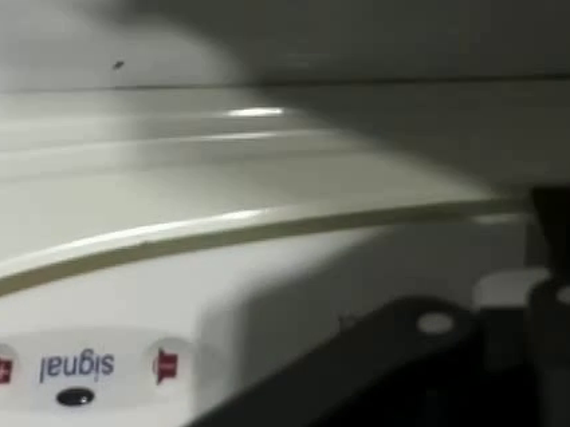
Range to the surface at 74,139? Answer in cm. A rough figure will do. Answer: 20
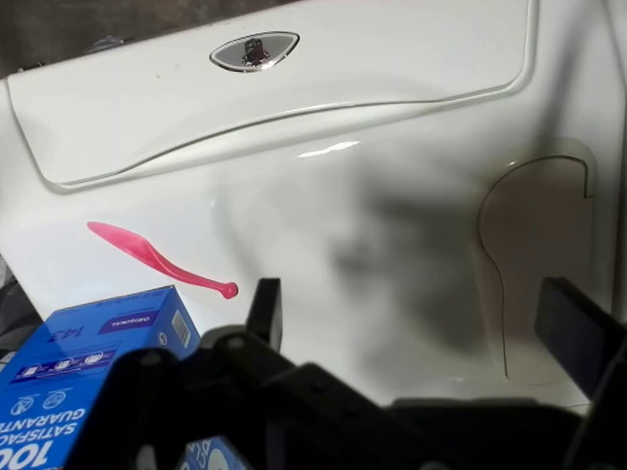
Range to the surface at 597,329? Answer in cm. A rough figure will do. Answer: 12
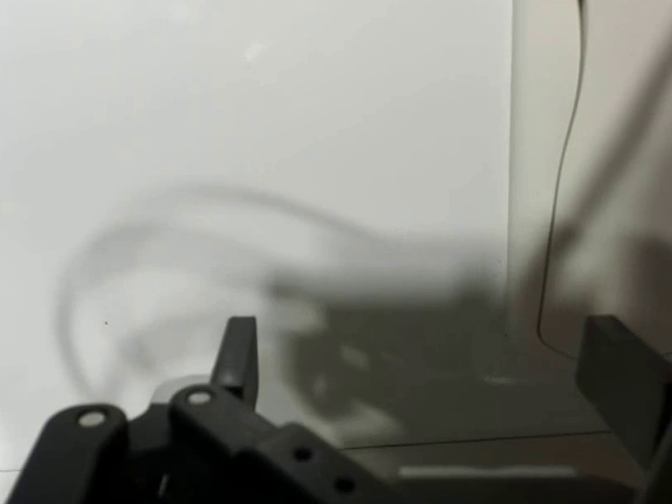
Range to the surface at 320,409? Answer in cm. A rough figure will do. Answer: 36
